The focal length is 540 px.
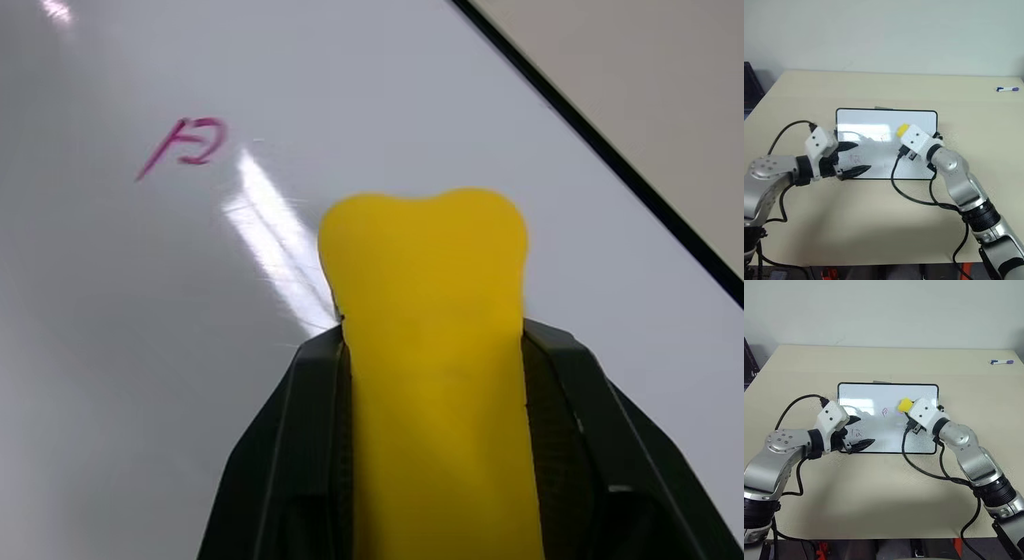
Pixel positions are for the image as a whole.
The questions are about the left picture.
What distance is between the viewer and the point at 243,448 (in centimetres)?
6.8

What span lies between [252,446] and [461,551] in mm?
37

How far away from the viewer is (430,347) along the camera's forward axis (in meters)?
0.09

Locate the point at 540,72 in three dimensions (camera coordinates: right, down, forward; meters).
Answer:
(0.043, -0.053, 0.138)

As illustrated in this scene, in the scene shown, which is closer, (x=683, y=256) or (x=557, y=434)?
(x=557, y=434)

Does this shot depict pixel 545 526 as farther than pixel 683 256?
No

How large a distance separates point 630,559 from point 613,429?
1.5 centimetres

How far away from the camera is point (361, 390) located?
8.7 centimetres

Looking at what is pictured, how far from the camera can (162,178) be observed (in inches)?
5.12

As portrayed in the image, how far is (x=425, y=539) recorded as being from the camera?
0.08m

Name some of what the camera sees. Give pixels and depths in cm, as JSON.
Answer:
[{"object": "eraser", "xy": [430, 377], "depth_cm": 8.8}]

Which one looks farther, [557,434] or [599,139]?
[599,139]

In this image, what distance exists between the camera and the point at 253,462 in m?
0.07

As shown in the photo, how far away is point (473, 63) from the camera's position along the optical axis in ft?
0.45

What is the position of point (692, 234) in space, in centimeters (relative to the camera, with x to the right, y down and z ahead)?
(7.5, -1.1, 12.3)

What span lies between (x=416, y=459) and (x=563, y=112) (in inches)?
3.74

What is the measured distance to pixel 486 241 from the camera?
99mm

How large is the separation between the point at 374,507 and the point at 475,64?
0.357ft
